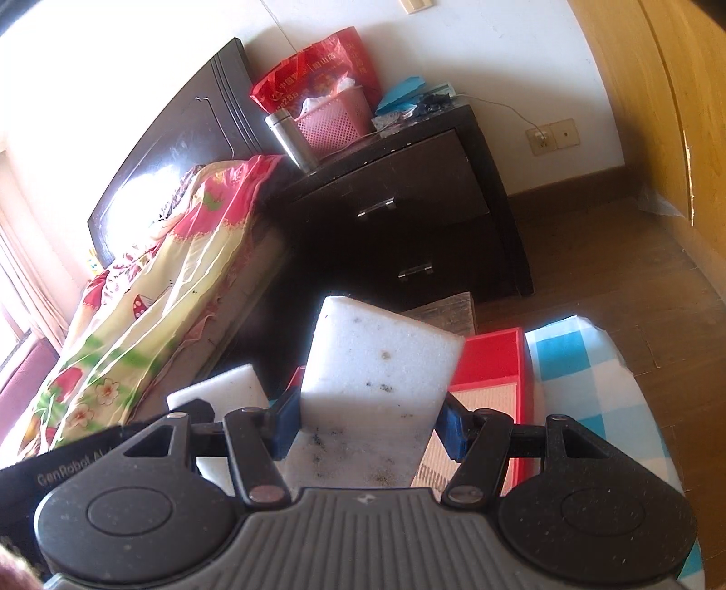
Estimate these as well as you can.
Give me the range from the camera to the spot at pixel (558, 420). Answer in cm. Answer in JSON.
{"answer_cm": 8.0}
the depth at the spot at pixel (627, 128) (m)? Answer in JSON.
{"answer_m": 0.629}
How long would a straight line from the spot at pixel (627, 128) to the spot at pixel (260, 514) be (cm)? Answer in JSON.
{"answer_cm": 111.3}
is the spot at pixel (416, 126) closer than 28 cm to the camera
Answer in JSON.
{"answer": false}
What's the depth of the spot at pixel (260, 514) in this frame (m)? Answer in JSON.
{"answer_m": 0.050}
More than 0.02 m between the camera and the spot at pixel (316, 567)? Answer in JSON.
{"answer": true}
